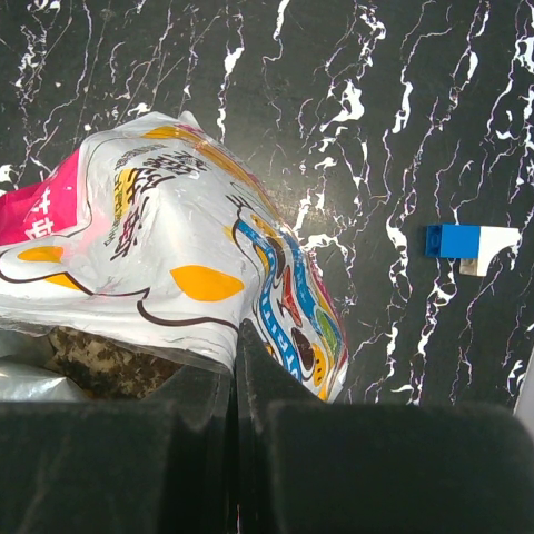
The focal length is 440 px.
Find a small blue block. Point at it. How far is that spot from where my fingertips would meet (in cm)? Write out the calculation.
Where the fingertips would meet: at (235, 329), depth ≈ 14.9 cm
Small blue block: at (455, 241), depth ≈ 41.7 cm
Forward = object depth - fingertip depth = 41.7 - 14.9 = 26.8 cm
Right of the fingertips ≈ 20.9 cm
Down from the fingertips ≈ -4.8 cm
Distance = √(forward² + right² + down²) = √(26.8² + 20.9² + (-4.8)²) = 34.3 cm
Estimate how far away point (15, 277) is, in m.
0.136
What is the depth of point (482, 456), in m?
0.031
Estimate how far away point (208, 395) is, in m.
0.082
